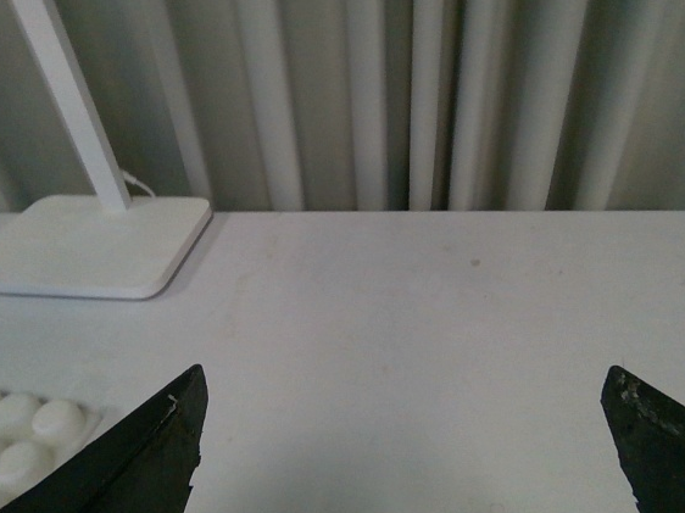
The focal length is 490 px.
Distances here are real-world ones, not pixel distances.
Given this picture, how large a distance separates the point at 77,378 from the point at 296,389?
17.6 cm

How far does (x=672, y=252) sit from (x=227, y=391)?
419 millimetres

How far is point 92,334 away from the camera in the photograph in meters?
0.422

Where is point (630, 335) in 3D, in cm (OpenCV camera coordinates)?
(22.4, 6.1, 36.6)

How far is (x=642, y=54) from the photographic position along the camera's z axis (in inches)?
17.03

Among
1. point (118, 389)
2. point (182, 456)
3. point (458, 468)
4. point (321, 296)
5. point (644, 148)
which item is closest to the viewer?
point (182, 456)

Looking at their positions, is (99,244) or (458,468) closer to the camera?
(458,468)

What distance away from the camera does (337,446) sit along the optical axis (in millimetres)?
310

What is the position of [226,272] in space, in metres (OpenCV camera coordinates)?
(-0.114, 0.016, 0.481)

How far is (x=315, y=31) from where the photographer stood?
0.500 metres

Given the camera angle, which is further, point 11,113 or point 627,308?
point 11,113

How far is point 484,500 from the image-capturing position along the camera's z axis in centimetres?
27.2

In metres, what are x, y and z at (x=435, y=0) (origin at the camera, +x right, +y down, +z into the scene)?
(0.085, -0.232, 0.441)

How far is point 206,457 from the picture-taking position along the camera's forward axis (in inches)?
12.29

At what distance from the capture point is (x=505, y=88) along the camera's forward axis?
0.500m

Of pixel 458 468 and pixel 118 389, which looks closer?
pixel 458 468

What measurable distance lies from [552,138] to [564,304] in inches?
7.18

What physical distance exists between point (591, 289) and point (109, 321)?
1.398 ft

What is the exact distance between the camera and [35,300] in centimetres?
47.0

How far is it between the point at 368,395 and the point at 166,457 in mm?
274

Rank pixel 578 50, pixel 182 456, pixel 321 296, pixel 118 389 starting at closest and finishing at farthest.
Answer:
pixel 182 456, pixel 118 389, pixel 321 296, pixel 578 50

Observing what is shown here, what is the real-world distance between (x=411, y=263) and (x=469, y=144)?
15.0 cm

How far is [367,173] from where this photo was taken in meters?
0.574
